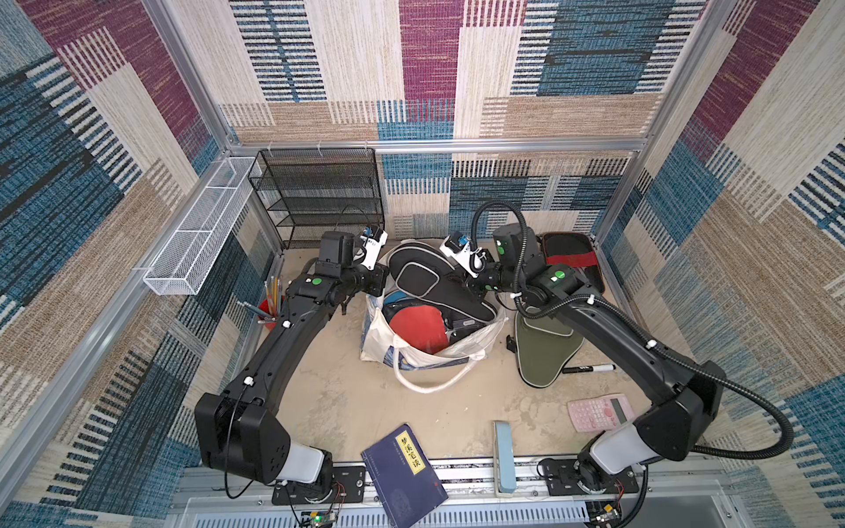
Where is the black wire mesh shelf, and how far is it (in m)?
(332, 192), 1.117 m
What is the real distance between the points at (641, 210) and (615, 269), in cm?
23.0
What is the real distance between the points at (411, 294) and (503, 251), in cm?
31.2
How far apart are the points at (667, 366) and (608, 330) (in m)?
0.081
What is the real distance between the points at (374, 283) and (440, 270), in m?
0.145
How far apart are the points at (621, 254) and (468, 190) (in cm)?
56.9
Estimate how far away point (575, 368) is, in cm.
91.0
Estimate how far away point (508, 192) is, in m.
1.123
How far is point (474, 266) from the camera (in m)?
0.633
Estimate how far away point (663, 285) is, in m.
0.942
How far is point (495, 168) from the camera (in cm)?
105.0
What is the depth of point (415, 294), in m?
0.822
